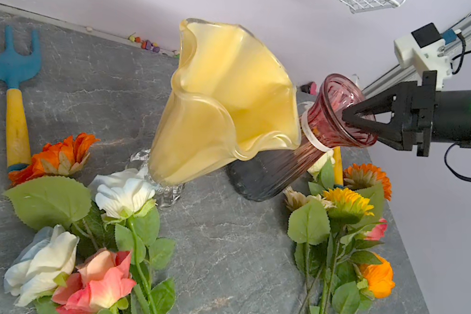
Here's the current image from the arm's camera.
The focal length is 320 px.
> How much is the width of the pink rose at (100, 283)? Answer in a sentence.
My estimate is 5.0 cm.
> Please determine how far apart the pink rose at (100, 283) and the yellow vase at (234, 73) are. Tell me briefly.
25.1 cm
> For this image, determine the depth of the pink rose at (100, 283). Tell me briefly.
31.9 cm.
